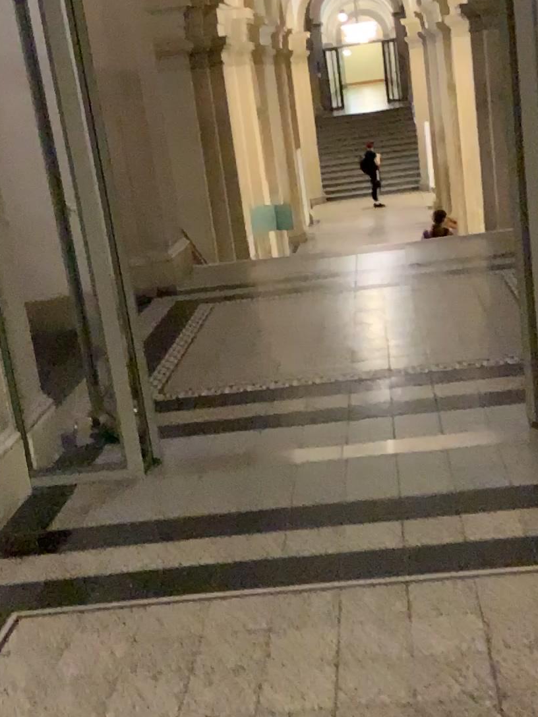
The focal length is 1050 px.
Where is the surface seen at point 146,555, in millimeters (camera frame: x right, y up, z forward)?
(-422, -678, 3666)

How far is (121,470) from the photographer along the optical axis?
14.7 feet

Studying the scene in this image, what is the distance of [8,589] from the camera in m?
3.54

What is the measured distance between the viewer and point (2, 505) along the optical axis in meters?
4.21

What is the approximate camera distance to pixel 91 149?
4.07 metres

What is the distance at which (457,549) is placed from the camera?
337 cm

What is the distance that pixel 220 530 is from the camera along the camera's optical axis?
3.78m

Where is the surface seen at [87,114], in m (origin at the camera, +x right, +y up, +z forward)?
(-0.70, 0.94, 4.04)

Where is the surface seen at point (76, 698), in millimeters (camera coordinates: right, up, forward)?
(-509, -903, 2839)

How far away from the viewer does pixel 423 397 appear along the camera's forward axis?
4.85m

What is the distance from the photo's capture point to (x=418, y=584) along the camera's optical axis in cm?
319

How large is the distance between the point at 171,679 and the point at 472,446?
5.85ft

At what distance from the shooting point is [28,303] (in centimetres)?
467
